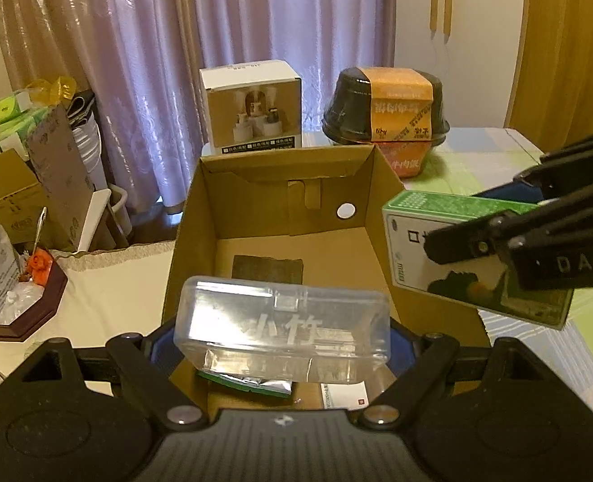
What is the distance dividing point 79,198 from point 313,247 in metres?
1.008

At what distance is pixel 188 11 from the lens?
3.476ft

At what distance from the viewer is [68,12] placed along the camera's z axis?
3.106ft

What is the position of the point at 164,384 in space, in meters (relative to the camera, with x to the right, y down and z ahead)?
(-0.031, 0.034, 0.069)

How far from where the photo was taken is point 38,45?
101.8cm

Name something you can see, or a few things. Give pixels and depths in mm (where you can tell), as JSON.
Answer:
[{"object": "open brown cardboard box", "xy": [277, 202], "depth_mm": 417}, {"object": "clear rectangular plastic case", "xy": [286, 330]}]

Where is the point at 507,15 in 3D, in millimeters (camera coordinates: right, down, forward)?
(553, -574, 586)

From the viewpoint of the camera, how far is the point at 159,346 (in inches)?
4.06

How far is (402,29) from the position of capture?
116.3 centimetres

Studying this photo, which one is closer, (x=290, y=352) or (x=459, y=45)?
(x=290, y=352)

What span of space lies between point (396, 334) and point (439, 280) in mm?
77

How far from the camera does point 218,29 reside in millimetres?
1188

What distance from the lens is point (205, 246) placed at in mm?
370

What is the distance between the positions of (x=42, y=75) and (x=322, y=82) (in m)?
1.393

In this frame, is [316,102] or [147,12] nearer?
[147,12]

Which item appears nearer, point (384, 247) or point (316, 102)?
point (384, 247)

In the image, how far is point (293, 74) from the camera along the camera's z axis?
43.4 cm

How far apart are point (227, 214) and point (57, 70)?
1.470 meters
